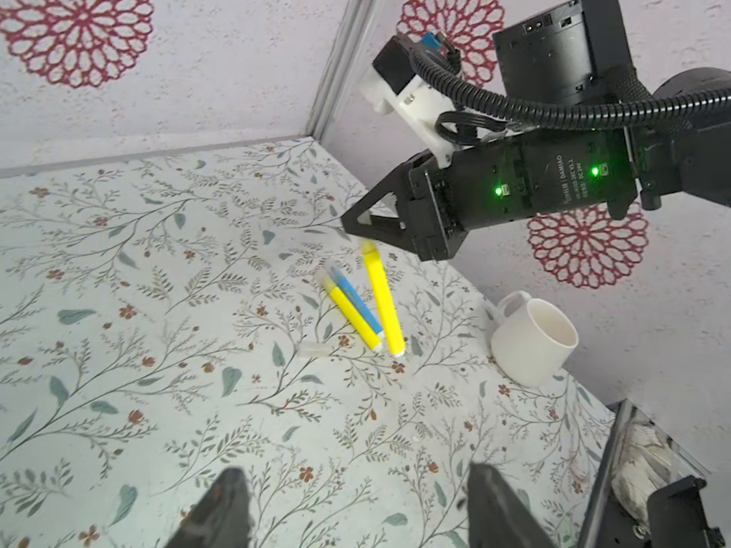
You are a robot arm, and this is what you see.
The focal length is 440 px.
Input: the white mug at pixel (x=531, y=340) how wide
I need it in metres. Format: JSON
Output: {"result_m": 0.132}
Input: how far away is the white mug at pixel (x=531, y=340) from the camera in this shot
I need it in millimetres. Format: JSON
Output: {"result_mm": 595}
